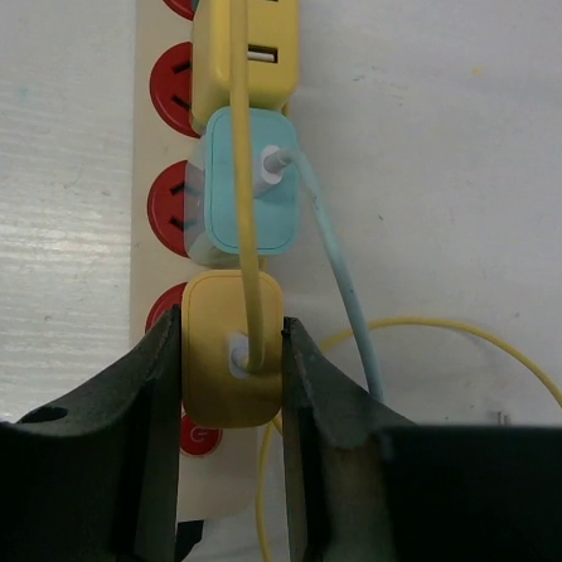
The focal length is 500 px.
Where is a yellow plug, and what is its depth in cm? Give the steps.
Position in the image: (224, 397)
Opposite edges: (232, 270), (232, 427)
Size in pixels = 427 - 270 = 157 px
Physical size ≈ 4.1 cm
Depth = focal length × physical size / size in pixels = 500 × 4.1 / 157 = 13.1 cm
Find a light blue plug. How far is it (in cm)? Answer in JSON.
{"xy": [213, 240], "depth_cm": 13.7}
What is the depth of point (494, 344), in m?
0.226
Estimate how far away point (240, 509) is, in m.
0.174
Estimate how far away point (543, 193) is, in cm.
23.6
